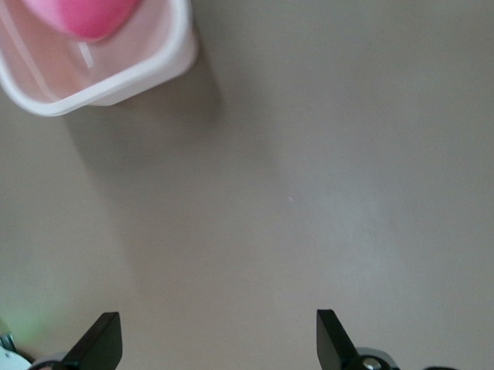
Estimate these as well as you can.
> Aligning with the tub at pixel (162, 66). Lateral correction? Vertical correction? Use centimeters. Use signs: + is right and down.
-7.4, -17.9
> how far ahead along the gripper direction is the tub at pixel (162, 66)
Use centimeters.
22.5
